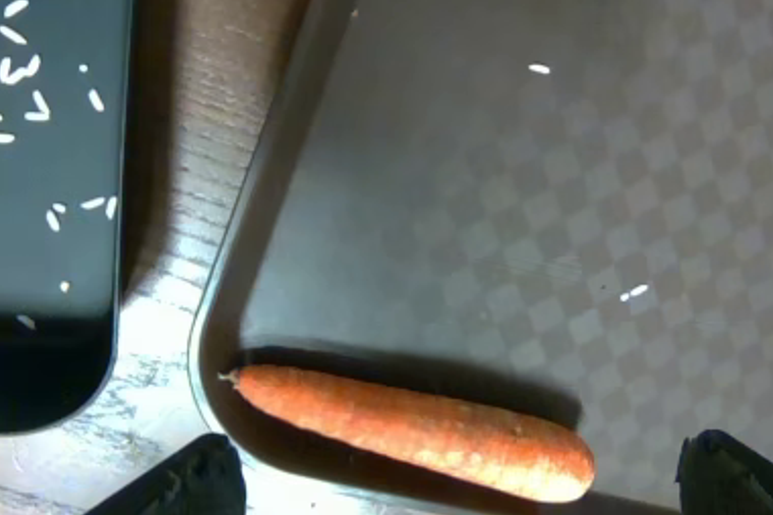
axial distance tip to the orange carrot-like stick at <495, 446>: 100 mm
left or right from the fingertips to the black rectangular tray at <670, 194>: Right
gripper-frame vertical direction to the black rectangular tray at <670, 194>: Down
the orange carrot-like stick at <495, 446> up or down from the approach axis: Down
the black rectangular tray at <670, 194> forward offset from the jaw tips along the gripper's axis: 157 mm
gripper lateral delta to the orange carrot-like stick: Right 14 mm
